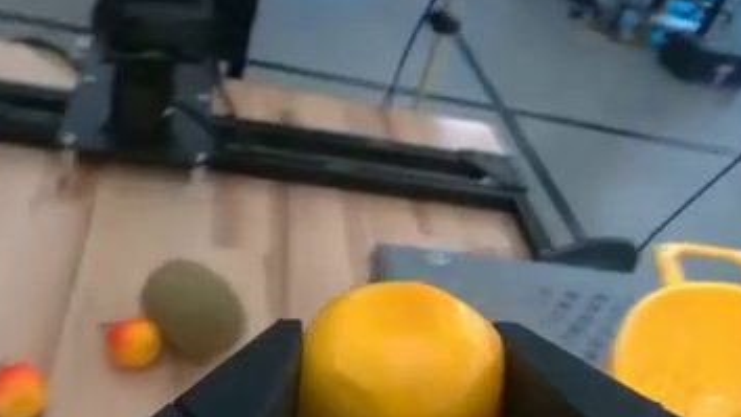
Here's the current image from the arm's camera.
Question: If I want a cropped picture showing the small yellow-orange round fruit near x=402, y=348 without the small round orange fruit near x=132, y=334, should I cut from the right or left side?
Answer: Left

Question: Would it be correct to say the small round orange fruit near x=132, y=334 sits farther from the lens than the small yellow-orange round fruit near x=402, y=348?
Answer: Yes

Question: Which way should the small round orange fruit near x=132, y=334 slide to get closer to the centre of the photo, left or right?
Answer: Right

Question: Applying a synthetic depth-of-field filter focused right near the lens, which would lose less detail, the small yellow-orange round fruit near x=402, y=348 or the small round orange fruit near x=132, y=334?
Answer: The small yellow-orange round fruit

